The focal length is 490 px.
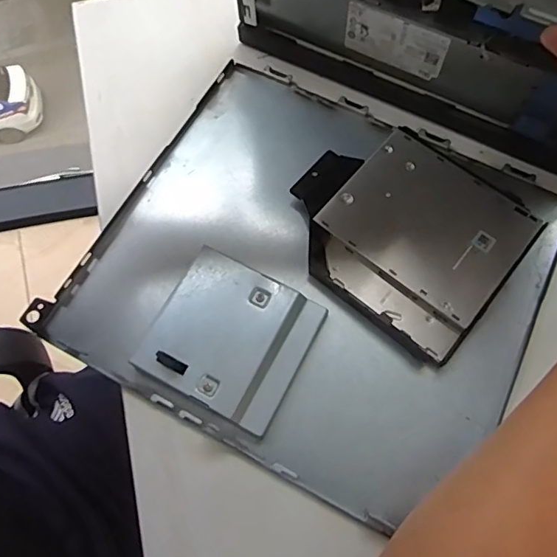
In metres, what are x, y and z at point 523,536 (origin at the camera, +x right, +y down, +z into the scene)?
(0.098, 0.103, 0.195)

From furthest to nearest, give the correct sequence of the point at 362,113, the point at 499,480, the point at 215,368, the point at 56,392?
the point at 56,392, the point at 362,113, the point at 215,368, the point at 499,480

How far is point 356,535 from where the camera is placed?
11.17 inches

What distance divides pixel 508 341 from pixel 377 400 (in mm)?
97

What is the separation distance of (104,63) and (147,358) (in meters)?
0.27

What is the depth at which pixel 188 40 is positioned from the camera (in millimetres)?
427

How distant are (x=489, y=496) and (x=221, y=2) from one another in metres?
0.43

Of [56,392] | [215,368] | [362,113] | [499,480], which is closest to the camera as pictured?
[499,480]

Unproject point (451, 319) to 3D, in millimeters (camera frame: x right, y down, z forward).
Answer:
(113, 27, 318)

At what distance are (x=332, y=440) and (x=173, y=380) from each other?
0.350 ft

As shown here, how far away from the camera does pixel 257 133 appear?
39.3cm

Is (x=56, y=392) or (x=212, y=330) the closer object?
(x=212, y=330)

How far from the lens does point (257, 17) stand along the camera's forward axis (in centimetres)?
40.3

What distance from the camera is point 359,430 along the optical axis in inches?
12.30

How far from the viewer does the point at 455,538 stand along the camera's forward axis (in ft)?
0.70

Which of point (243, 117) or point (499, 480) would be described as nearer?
point (499, 480)

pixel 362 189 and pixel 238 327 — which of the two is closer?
pixel 238 327

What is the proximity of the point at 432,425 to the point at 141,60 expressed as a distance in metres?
0.37

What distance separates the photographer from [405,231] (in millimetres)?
342

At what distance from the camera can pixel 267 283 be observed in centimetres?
33.0

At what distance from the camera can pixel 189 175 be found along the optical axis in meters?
0.38

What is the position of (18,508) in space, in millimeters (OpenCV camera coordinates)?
(-242, 214, 466)

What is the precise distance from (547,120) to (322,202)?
0.17 meters
